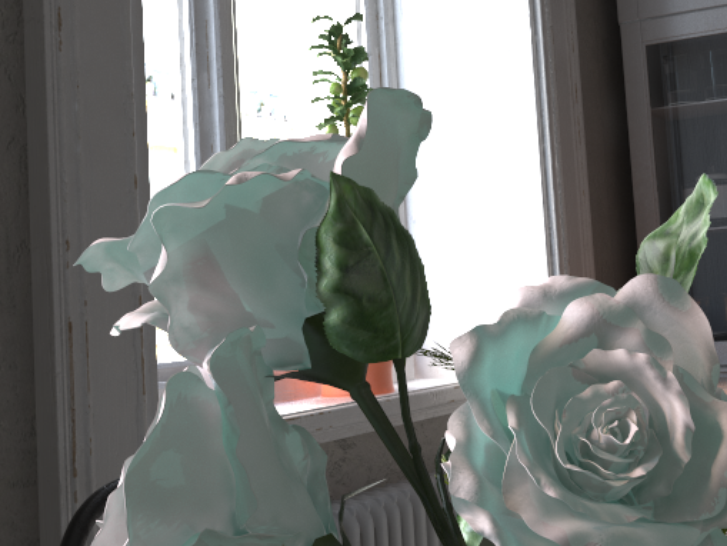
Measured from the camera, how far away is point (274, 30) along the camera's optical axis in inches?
351

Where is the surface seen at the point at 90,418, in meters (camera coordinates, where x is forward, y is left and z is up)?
(1.60, 0.33, -0.18)

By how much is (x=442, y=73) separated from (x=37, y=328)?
167 centimetres

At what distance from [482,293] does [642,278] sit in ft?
8.97

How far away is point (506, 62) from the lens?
116 inches

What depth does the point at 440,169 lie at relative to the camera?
120 inches

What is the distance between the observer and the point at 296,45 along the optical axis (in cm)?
912

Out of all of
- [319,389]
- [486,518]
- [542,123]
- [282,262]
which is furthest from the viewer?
[542,123]

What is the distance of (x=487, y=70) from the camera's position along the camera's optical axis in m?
2.97

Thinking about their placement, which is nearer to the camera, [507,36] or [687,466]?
[687,466]

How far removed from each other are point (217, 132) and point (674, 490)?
2.31 m

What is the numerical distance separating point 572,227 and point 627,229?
18.1 inches

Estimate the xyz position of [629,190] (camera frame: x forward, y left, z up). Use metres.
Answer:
(3.40, -0.72, 0.22)

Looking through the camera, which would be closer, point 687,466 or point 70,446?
point 687,466

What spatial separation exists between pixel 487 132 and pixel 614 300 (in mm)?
2751

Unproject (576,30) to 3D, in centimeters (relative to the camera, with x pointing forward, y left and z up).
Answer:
(306, -52, 60)

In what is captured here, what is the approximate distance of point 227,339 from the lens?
32 centimetres

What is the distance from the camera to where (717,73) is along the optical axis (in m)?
3.12

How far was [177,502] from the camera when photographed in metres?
0.29

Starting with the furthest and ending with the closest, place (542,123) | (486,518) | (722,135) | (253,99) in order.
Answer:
(253,99), (722,135), (542,123), (486,518)

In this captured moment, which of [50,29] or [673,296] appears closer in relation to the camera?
[673,296]

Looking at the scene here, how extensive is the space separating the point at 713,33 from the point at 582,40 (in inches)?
13.1

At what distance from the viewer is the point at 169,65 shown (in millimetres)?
7921
